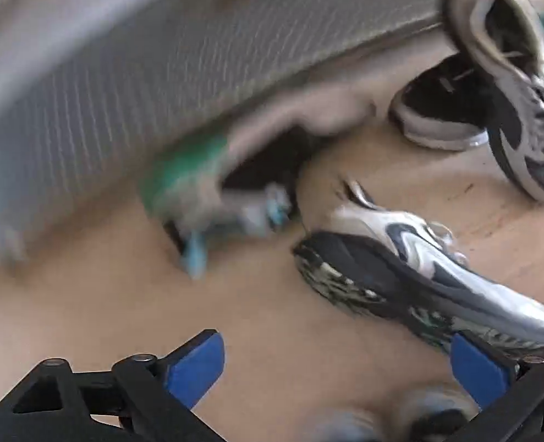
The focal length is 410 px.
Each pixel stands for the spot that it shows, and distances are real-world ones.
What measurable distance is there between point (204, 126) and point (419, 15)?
0.931 ft

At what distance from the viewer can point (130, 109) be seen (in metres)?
0.470

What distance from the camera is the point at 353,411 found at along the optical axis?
338mm

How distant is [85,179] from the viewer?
17.86 inches

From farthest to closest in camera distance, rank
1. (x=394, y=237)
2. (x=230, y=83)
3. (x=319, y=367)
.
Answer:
(x=230, y=83)
(x=319, y=367)
(x=394, y=237)

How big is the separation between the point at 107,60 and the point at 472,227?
51.5 centimetres

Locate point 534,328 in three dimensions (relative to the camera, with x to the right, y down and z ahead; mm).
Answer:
(202, 84, 264)

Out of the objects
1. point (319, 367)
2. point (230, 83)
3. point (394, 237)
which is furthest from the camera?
point (230, 83)

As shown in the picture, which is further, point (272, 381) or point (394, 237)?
point (272, 381)

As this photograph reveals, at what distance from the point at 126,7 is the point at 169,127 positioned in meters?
0.276

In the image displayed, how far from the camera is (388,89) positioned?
1.481 ft

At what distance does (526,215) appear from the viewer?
0.364 meters

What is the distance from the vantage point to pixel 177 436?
6.6cm

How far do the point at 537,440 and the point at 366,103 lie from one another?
36.4 centimetres

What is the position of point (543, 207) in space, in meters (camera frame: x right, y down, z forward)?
(0.283, -0.018, 0.362)

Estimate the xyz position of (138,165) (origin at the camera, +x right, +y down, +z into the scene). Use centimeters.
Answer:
(-15.4, -6.3, 45.0)

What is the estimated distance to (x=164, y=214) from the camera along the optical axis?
38.9 centimetres

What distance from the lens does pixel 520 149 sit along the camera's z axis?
32.0cm

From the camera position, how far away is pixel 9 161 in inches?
19.99

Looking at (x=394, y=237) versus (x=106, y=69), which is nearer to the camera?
(x=394, y=237)

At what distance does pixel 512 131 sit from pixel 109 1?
0.581m

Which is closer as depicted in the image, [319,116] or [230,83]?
[319,116]

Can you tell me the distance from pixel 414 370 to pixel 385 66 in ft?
1.155
